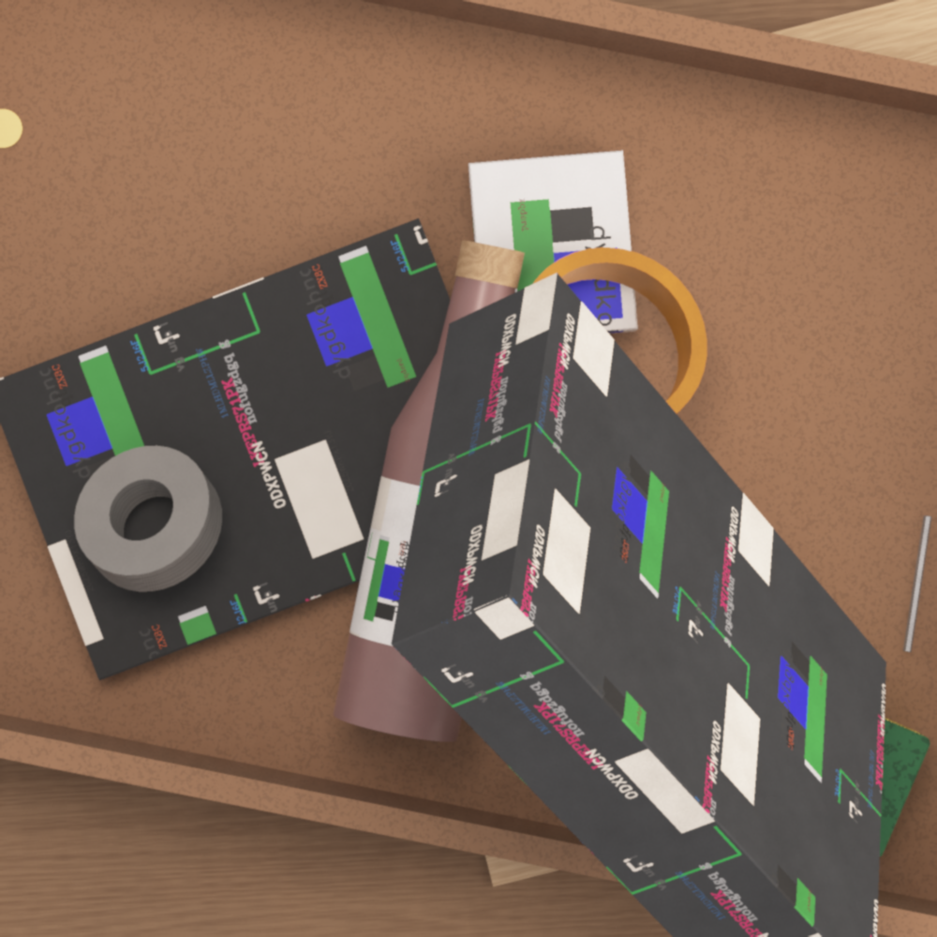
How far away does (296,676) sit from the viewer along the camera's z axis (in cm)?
165.2

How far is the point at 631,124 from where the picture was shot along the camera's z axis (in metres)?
1.653

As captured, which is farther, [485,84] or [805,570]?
[485,84]

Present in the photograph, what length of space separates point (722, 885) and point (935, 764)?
0.896 ft

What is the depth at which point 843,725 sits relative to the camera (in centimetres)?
151.9

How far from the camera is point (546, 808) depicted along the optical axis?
5.420 feet

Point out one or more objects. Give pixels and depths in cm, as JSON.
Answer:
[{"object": "box", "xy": [640, 635], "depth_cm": 138.6}, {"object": "book", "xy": [254, 423], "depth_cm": 163.5}]

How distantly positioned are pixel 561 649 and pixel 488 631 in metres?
0.030

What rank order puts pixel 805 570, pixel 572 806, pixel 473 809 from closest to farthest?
pixel 572 806
pixel 805 570
pixel 473 809

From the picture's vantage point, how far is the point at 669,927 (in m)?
1.431

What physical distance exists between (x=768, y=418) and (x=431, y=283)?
176 millimetres

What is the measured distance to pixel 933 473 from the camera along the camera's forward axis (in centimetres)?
165.2

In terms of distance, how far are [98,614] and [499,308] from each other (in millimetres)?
296

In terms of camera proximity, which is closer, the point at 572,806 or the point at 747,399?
the point at 572,806

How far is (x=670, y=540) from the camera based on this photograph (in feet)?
4.732

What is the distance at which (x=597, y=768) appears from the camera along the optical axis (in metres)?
1.369

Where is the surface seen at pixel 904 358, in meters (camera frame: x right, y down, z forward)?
(0.212, -0.053, 1.653)

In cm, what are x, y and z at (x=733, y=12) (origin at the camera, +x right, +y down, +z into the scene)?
(12.9, -22.2, 165.9)
